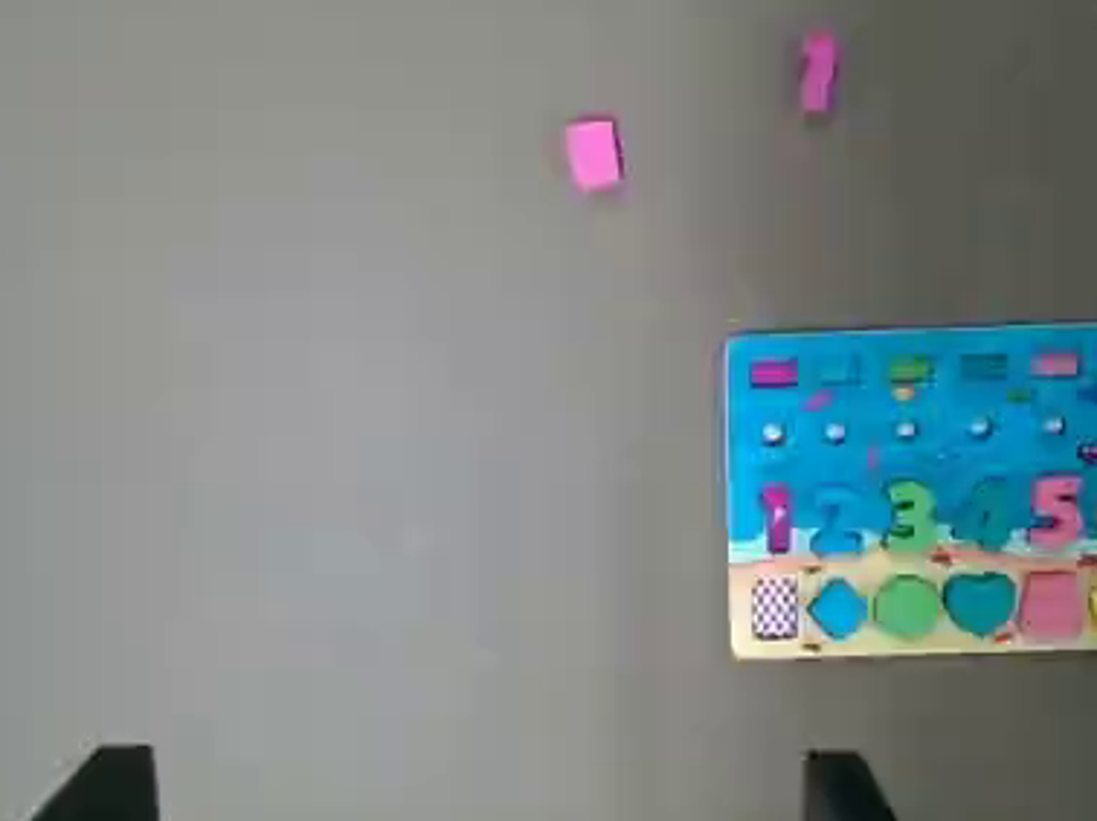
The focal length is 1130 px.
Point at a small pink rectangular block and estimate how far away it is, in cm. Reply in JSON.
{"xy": [590, 134], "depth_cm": 56.8}
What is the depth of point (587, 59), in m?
0.57
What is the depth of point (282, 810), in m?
0.65
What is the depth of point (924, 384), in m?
0.59
